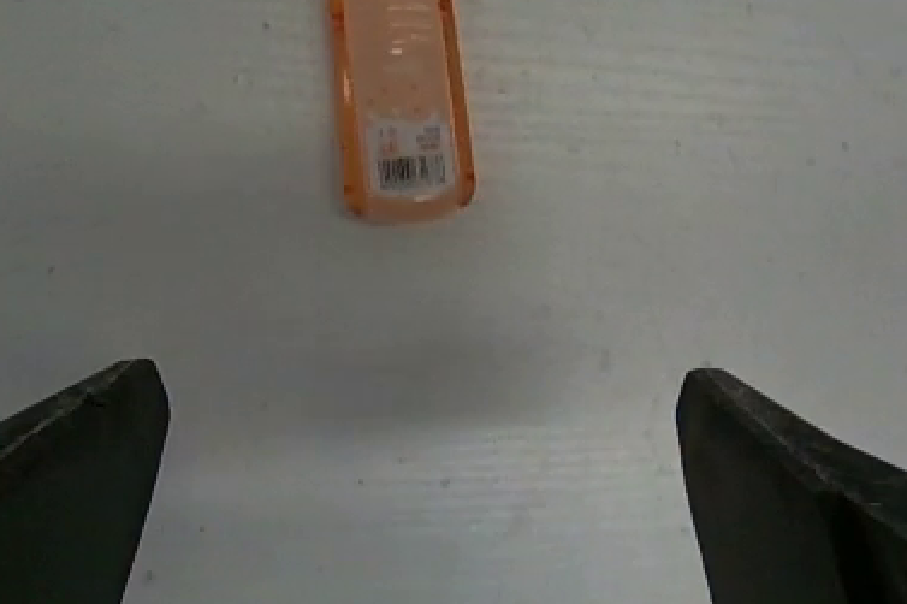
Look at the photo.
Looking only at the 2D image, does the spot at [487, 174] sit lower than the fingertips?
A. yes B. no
B
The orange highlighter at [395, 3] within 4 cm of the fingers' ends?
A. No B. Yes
A
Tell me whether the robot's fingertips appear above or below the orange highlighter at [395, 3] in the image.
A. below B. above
A
